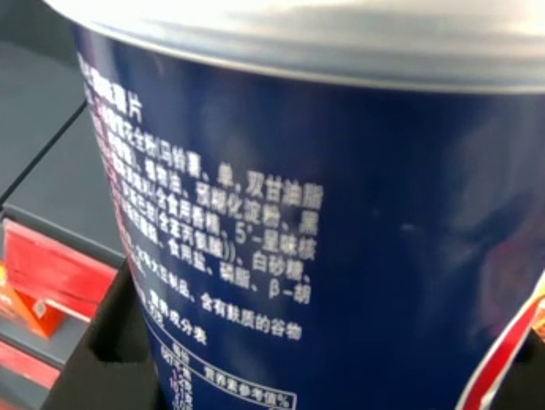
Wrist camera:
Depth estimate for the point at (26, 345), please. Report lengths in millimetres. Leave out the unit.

654

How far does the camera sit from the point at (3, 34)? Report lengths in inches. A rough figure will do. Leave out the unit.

14

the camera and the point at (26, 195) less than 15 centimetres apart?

nope

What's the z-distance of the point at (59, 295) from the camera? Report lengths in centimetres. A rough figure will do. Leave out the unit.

28

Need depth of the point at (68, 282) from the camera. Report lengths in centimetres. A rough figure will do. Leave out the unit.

27

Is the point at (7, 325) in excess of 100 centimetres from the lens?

nope

